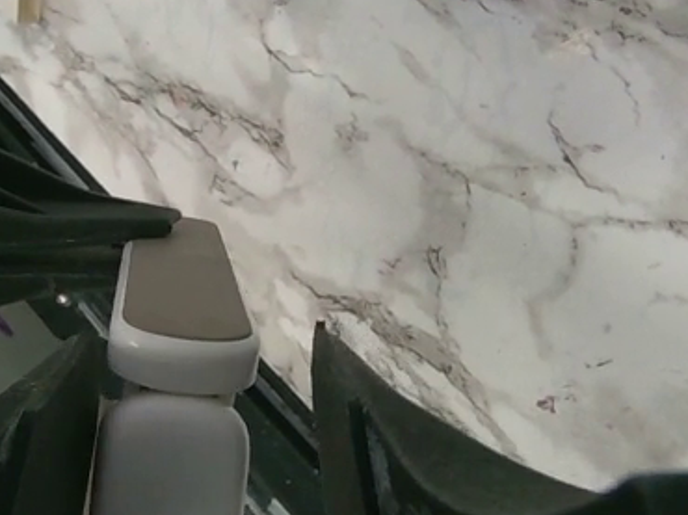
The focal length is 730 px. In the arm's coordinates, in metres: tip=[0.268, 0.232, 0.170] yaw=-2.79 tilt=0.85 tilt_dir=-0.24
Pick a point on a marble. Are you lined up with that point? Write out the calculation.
Marble: at (413, 39)
Spot straight below the gripper: (245, 321)
Offset right in the image ≈ -0.047 m, after correcting for the viewing angle (in raw pixels, the point is right of the landing spot)
Offset up in the image ≈ 0.037 m
Image right, in the arm's axes = (cos(yaw), sin(yaw)) = (cos(-2.79), sin(-2.79)) = (-0.939, -0.344)
Image up, in the arm's axes = (-sin(yaw), cos(yaw)) = (0.344, -0.939)
Move = offset right * image right + offset up * image up = -0.047 * (-0.939, -0.344) + 0.037 * (0.344, -0.939) = (0.057, -0.019) m
New position = tip + move = (0.268, 0.232) + (0.057, -0.019) = (0.325, 0.213) m
Length of the move = sqrt(0.057^2 + (-0.019)^2) = 0.060 m
Lined up (within 0.02 m)? 0.060 >= 0.02, so no
